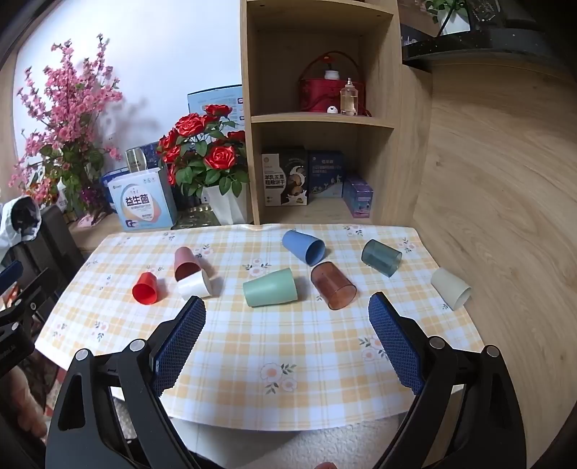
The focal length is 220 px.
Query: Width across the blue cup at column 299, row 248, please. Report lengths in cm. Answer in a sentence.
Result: To grasp the blue cup at column 299, row 248, the gripper must open about 6.5 cm.
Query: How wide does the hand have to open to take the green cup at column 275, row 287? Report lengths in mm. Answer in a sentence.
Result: The green cup at column 275, row 287 has a width of 62 mm.
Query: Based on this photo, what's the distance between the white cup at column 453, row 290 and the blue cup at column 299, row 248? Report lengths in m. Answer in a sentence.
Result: From the white cup at column 453, row 290 to the blue cup at column 299, row 248 it is 0.401 m.
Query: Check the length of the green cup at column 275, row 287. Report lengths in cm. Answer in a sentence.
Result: The longest side of the green cup at column 275, row 287 is approximately 10.3 cm.
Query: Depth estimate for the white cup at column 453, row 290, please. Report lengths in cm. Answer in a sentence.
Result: The estimated depth of the white cup at column 453, row 290 from the camera is 39.7 cm.
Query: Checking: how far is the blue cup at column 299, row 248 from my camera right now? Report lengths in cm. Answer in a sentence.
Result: The estimated depth of the blue cup at column 299, row 248 from the camera is 56.2 cm.
